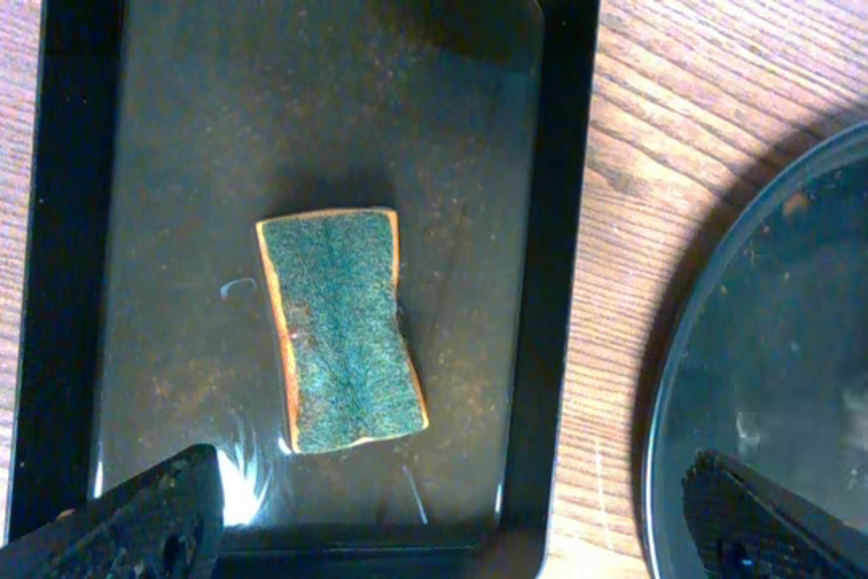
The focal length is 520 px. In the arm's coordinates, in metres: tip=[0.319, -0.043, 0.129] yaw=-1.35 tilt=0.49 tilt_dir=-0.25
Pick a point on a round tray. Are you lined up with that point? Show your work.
Round tray: pixel (807, 322)
Where the gripper would land: (384, 371)
Offset right in the picture ≈ 0.226 m
Offset up in the picture ≈ 0.016 m
Picture right, in the arm's axes = (cos(yaw), sin(yaw)) = (cos(-1.35), sin(-1.35)) = (0.219, -0.976)
Picture up, in the arm's axes = (-sin(yaw), cos(yaw)) = (0.976, 0.219)
Move = offset right × picture right + offset up × picture up = 0.226 × (0.219, -0.976) + 0.016 × (0.976, 0.219) = (0.065, -0.217) m
Goal = tip + move = (0.319, -0.043) + (0.065, -0.217) = (0.384, -0.260) m
Distance to move = √(0.065² + (-0.217)²) = 0.227 m
Lined up (within 0.02 m)? 0.227 ≥ 0.02, so no
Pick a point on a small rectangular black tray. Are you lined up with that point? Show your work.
Small rectangular black tray: pixel (76, 242)
Where the gripper would land: (384, 371)
Offset right in the picture ≈ -0.111 m
Offset up in the picture ≈ 0.049 m
Picture right, in the arm's axes = (cos(yaw), sin(yaw)) = (cos(-1.35), sin(-1.35)) = (0.219, -0.976)
Picture up, in the arm's axes = (-sin(yaw), cos(yaw)) = (0.976, 0.219)
Move = offset right × picture right + offset up × picture up = -0.111 × (0.219, -0.976) + 0.049 × (0.976, 0.219) = (0.024, 0.119) m
Goal = tip + move = (0.319, -0.043) + (0.024, 0.119) = (0.343, 0.076) m
Distance to move = √(0.024² + 0.119²) = 0.121 m
Lined up (within 0.02 m)? 0.121 ≥ 0.02, so no
